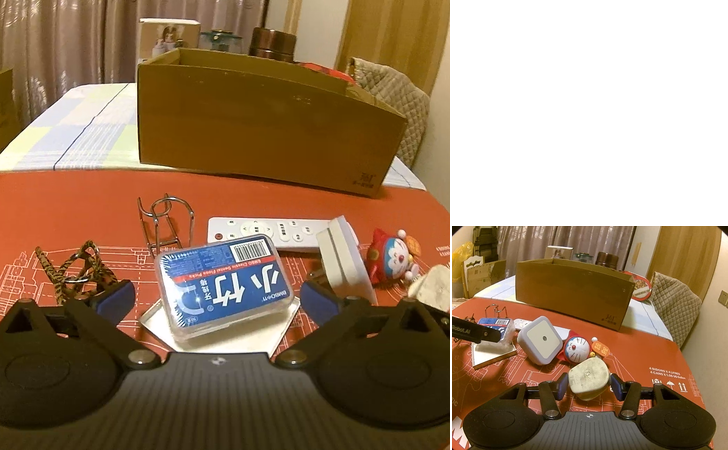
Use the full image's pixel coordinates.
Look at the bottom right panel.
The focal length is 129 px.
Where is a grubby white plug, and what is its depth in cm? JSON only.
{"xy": [589, 379], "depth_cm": 12.8}
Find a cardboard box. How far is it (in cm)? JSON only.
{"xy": [572, 289], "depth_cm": 28.5}
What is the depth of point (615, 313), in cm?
29.5
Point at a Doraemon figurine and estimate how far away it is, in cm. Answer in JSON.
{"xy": [577, 350], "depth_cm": 18.4}
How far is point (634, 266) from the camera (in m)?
0.873
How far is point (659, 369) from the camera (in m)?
0.244
